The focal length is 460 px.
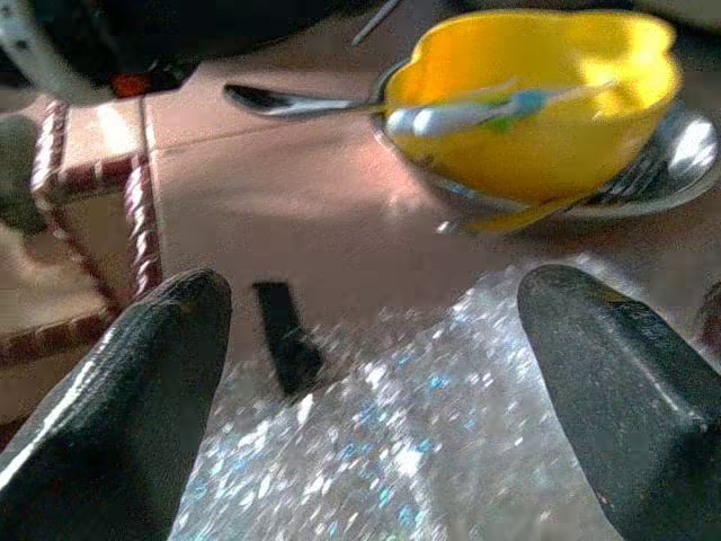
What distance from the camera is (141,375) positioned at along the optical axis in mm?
62

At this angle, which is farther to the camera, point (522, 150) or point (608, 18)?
point (608, 18)

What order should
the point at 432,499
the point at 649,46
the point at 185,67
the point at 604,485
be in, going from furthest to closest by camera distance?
the point at 649,46
the point at 185,67
the point at 432,499
the point at 604,485

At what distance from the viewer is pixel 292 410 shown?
0.445ft

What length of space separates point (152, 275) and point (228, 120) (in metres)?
0.132

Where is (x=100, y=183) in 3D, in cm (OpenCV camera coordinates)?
(-14.0, -4.5, 24.7)

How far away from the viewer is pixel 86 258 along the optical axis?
268 millimetres

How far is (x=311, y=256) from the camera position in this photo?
0.200 meters

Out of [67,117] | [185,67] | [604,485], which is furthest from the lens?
[67,117]

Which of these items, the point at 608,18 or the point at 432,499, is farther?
the point at 608,18

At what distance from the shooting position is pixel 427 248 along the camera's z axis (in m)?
0.201

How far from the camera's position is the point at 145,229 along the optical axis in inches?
8.51

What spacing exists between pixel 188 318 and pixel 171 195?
17.7 centimetres

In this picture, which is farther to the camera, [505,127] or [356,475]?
[505,127]

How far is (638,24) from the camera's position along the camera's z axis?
0.691ft

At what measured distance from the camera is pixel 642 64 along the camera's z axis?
7.99 inches

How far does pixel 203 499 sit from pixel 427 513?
0.059m

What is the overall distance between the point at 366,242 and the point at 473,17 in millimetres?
126

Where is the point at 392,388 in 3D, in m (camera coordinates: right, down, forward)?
(0.011, 0.037, 0.136)

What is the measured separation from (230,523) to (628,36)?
259mm

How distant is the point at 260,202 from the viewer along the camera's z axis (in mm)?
228

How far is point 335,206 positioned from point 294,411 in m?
0.114

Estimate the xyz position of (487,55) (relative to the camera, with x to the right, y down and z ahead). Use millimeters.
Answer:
(67, -106, 228)
